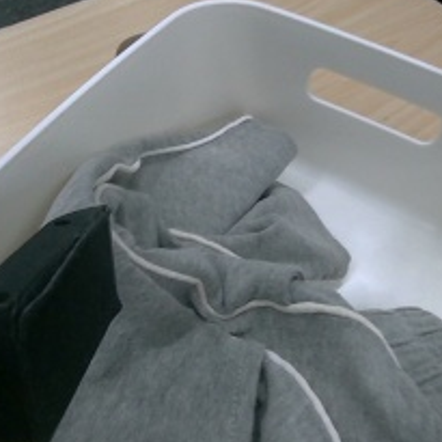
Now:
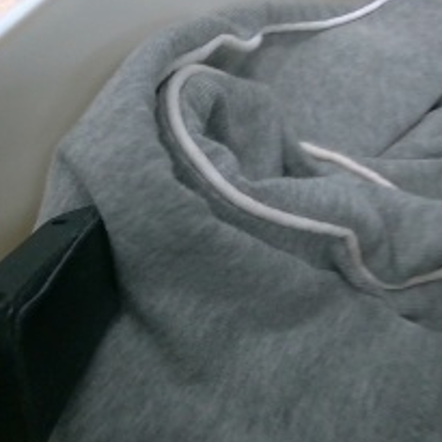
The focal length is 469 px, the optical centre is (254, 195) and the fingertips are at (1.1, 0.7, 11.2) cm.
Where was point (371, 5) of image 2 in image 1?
[219, 131]
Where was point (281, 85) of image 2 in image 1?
[159, 191]
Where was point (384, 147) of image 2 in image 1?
[228, 227]
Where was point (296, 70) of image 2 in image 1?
[169, 180]
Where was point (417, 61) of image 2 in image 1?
[245, 170]
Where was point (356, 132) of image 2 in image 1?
[209, 219]
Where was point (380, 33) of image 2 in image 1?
[224, 151]
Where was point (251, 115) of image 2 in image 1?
[137, 214]
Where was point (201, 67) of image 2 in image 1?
[108, 185]
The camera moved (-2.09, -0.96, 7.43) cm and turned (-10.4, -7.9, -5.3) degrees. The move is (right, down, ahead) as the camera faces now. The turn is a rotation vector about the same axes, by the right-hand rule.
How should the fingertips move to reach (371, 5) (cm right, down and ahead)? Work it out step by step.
Match in image 1: (219, 131)
Lens distortion: small
Corrected for the turn = (219, 131) rotated by (10.4, 7.9, 5.3) degrees = (294, 41)
Parallax in x = 294 - 371 = -77 px
Pixels from centre = 294 - 254 = 40 px
Depth = (focal length × move right - pixels from centre × move ahead) / parallax = (469 × (-2.09) - 40 × 7.43) / (-77) = (-980.21 - 297.2) / (-77) = -1277.41 / (-77) = 16.6 cm
Right of the camera = (x - centre x) × depth / focal length = (371 - 254) × 16.6 / 469 = 4.1 cm
Down from the camera = (y - centre y) × depth / focal length = (5 - 195) × 16.6 / 469 = -6.7 cm
From the fingertips = (right, down, depth) - fingertips = (4.1, -6.7, 16.6) - (1.1, 0.7, 11.2) = (3.0, -7.4, 5.4) cm
Is that point where the fingertips would close? no
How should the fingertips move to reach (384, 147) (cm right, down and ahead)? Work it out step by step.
Match in image 1: (228, 227)
Lens distortion: small
Corrected for the turn = (228, 227) rotated by (10.4, 7.9, 5.3) degrees = (294, 142)
Parallax in x = 294 - 384 = -90 px
Pixels from centre = 294 - 254 = 40 px
Depth = (focal length × move right - pixels from centre × move ahead) / parallax = (469 × (-2.09) - 40 × 7.43) / (-90) = (-980.21 - 297.2) / (-90) = -1277.41 / (-90) = 14.2 cm
Right of the camera = (x - centre x) × depth / focal length = (384 - 254) × 14.2 / 469 = 3.9 cm
Down from the camera = (y - centre y) × depth / focal length = (147 - 195) × 14.2 / 469 = -1.5 cm
From the fingertips = (right, down, depth) - fingertips = (3.9, -1.5, 14.2) - (1.1, 0.7, 11.2) = (2.8, -2.2, 3.0) cm
Is that point where the fingertips would close? no
